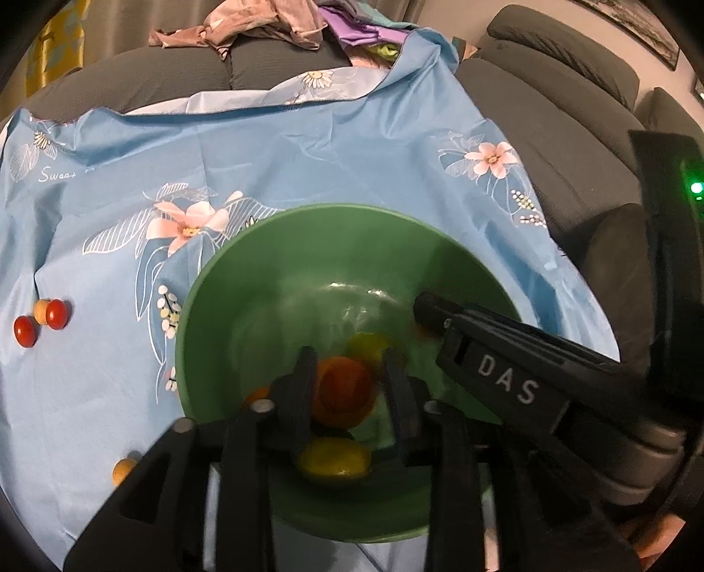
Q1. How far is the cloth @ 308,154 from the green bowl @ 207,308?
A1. 31.6 cm

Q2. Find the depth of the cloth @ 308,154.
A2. 36.6 cm

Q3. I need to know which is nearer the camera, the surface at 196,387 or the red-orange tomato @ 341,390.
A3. The surface at 196,387

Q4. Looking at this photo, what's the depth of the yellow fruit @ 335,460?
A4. 12.4 cm

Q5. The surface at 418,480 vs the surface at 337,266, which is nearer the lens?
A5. The surface at 418,480

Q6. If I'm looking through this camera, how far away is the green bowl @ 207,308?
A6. 13.1 cm

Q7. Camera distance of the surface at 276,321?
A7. 19.6 cm

